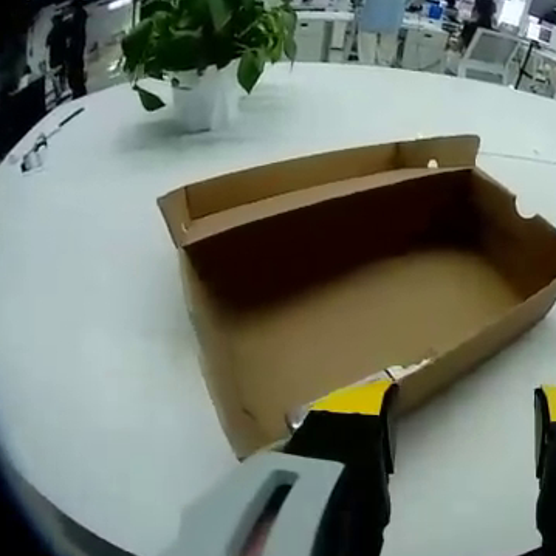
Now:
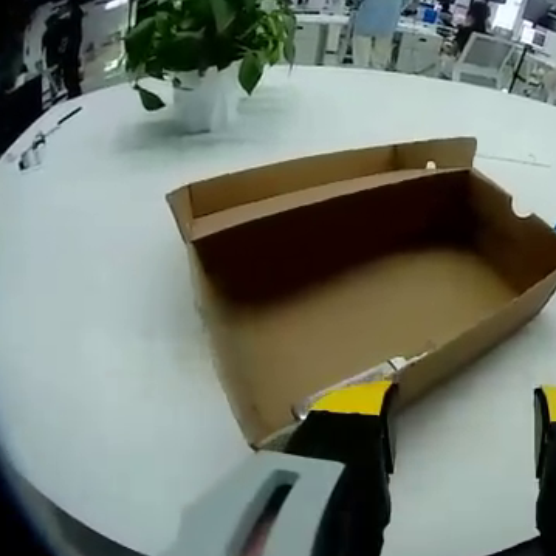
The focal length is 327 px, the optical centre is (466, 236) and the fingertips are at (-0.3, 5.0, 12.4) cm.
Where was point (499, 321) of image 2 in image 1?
[503, 326]
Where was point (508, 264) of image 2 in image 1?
[512, 264]
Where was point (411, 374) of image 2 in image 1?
[410, 382]
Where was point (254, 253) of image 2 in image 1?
[250, 256]
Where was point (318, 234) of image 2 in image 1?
[315, 237]
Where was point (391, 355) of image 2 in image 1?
[389, 364]
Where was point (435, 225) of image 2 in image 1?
[438, 225]
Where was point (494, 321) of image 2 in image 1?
[499, 326]
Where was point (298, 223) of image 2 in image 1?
[297, 225]
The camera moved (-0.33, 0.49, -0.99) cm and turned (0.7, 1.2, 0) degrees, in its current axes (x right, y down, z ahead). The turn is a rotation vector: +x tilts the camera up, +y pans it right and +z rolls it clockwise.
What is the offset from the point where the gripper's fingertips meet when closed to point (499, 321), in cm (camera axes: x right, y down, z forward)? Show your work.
Match in image 1: (503, 326)
Lens distortion: too large to triangulate
Depth by eye ≈ 23.4 cm
Right of the camera ≈ 2.4 cm
Down from the camera ≈ 6.3 cm
From the fingertips = (right, down, depth) − fingertips = (2.4, 6.3, 23.4) − (-0.3, 5.0, 12.4) = (2.7, 1.3, 11.0) cm
Would the fingertips close on that exact spot? no
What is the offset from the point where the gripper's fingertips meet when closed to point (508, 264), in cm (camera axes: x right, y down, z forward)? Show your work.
Match in image 1: (512, 264)
Lens distortion: small
Corrected for the turn = (512, 264) rotated by (-0.7, -1.2, 0) degrees = (505, 268)
Disparity in y = 268 − 264 = 4 px, too small to triangulate
Depth by eye ≈ 35.1 cm
Right of the camera = (x − centre x) × depth ÷ focal length = (508 − 466) × 35.1 ÷ 327 = 4.5 cm
Down from the camera = (y − centre y) × depth ÷ focal length = (264 − 236) × 35.1 ÷ 327 = 3.0 cm
From the fingertips = (right, down, depth) − fingertips = (4.5, 3.0, 35.1) − (-0.3, 5.0, 12.4) = (4.8, -2.0, 22.7) cm
Would the fingertips close on that exact spot? no
